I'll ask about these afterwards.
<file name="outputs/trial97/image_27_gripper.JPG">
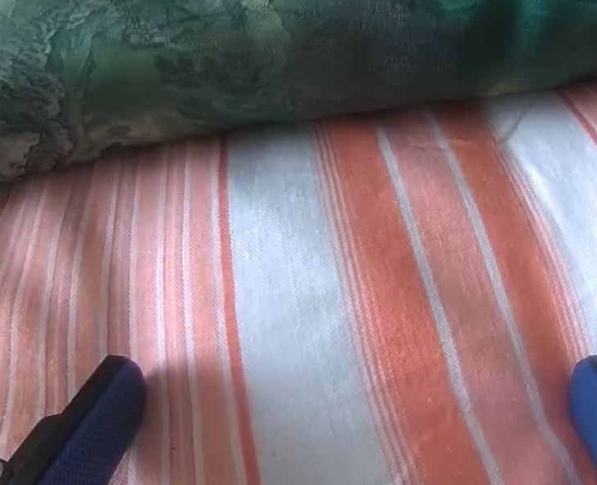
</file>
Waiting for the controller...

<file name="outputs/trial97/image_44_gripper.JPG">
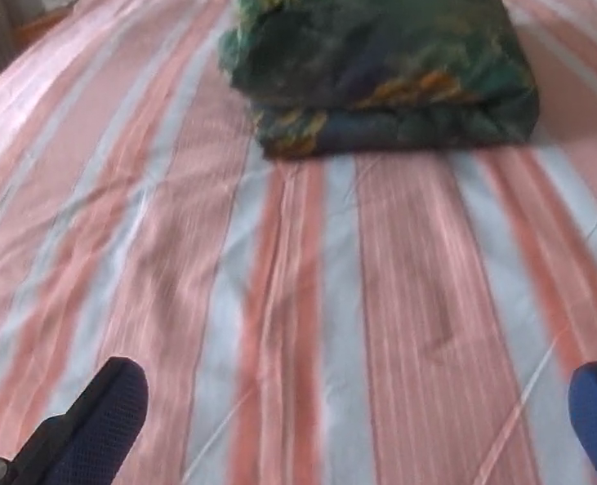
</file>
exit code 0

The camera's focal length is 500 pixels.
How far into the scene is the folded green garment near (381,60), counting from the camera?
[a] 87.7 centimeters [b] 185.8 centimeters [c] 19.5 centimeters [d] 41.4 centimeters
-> [d] 41.4 centimeters
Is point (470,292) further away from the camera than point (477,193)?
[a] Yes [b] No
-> [b] No
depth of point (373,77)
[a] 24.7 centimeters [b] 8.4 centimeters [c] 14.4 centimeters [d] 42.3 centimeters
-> [d] 42.3 centimeters
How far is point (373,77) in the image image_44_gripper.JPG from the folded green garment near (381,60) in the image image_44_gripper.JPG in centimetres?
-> 1.7 centimeters
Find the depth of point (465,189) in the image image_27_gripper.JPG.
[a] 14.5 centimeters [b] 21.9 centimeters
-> [a] 14.5 centimeters
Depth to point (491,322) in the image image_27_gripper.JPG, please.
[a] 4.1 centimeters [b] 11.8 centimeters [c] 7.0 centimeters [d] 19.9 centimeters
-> [b] 11.8 centimeters
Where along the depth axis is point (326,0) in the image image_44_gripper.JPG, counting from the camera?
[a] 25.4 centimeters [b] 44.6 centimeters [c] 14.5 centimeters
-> [b] 44.6 centimeters
